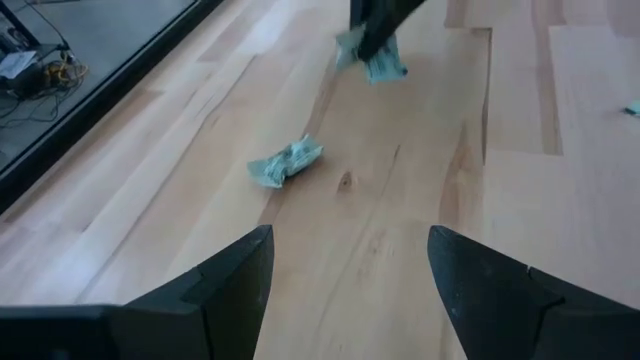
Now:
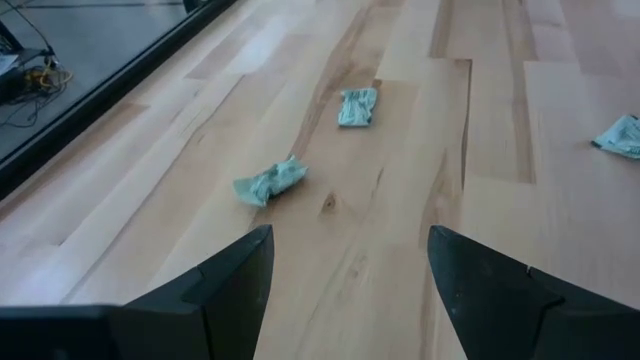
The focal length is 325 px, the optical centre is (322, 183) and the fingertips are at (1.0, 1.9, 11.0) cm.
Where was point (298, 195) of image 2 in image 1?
[314, 175]
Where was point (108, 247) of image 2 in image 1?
[129, 232]
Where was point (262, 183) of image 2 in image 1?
[277, 165]
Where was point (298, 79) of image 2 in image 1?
[310, 56]
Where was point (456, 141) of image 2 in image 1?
[476, 113]
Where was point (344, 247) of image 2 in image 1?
[362, 225]
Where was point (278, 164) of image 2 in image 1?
[292, 144]
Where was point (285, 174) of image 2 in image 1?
[299, 155]
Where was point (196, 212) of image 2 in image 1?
[212, 195]
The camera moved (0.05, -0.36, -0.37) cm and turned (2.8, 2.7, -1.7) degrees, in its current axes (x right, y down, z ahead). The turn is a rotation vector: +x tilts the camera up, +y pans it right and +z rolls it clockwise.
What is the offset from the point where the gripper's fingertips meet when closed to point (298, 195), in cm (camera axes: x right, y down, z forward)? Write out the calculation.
Same point in image 1: (314, 175)
Lens distortion: small
Corrected for the turn = (314, 175) rotated by (-2.8, -2.7, 1.7) degrees = (299, 190)
Shift in y = 190 - 195 = -5 px, too small to triangulate
Estimated depth ≈ 22.9 cm
Right of the camera = (x - centre x) * depth / focal length = (298 - 322) * 22.9 / 325 = -1.7 cm
Down from the camera = (y - centre y) * depth / focal length = (195 - 183) * 22.9 / 325 = 0.8 cm
Offset = (right, down, depth) - fingertips = (-1.7, 0.8, 22.9) - (1.0, 1.9, 11.0) = (-2.7, -1.1, 11.9) cm
Is that point where the fingertips would close? no
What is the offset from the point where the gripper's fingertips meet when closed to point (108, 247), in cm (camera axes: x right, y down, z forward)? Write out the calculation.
Same point in image 1: (129, 232)
Lens distortion: small
Corrected for the turn = (129, 232) rotated by (-2.8, -2.7, 1.7) degrees = (104, 244)
Shift in x = 104 - 108 = -4 px, too small to triangulate
Estimated depth ≈ 22.2 cm
Right of the camera ≈ -14.8 cm
Down from the camera ≈ 4.5 cm
Offset = (right, down, depth) - fingertips = (-14.8, 4.5, 22.2) - (1.0, 1.9, 11.0) = (-15.8, 2.6, 11.2) cm
Is that point where the fingertips would close? no
